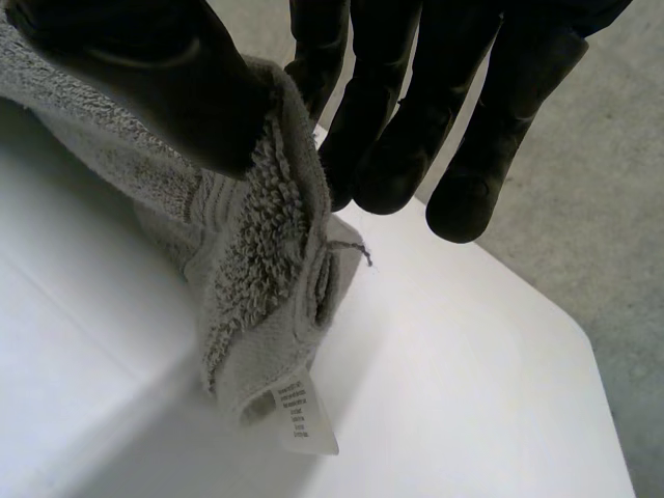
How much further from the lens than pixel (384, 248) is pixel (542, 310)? 4.5 inches
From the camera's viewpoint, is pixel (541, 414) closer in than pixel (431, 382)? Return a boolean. False
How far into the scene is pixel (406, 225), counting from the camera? 22.1 inches
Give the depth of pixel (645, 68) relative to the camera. 20.0 inches
